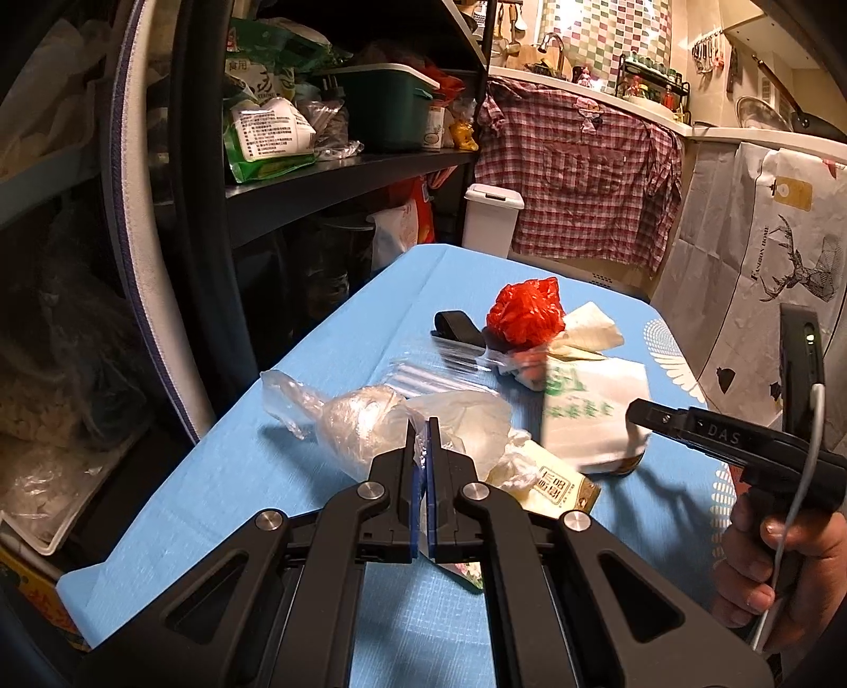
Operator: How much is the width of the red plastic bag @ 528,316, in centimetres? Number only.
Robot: 7.1
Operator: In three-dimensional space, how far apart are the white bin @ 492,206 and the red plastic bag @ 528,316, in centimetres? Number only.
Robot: 81.4
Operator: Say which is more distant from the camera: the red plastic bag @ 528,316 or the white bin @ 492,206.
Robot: white bin
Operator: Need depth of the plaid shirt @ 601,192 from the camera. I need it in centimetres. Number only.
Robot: 98.9
